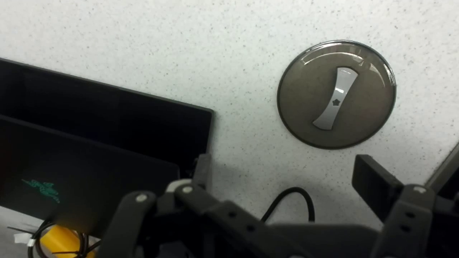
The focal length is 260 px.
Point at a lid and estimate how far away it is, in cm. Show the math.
Location: (337, 90)
Edge pixels: (336, 41), (336, 148)
Size in pixels = 148 − 41 = 107 px
True size ≈ 11.2 cm
Depth = focal length × true size / size in pixels = 260 × 11.2 / 107 = 27.2 cm
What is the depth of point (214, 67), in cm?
28.5
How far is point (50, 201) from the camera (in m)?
0.34
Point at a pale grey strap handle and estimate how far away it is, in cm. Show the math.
Location: (346, 74)
Edge pixels: (319, 128), (349, 68)
Size in pixels = √((349 − 319)² + (128 − 68)²) = 67 px
True size ≈ 6.6 cm
Depth = focal length × true size / size in pixels = 260 × 6.6 / 67 = 25.6 cm
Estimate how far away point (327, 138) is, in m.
0.29
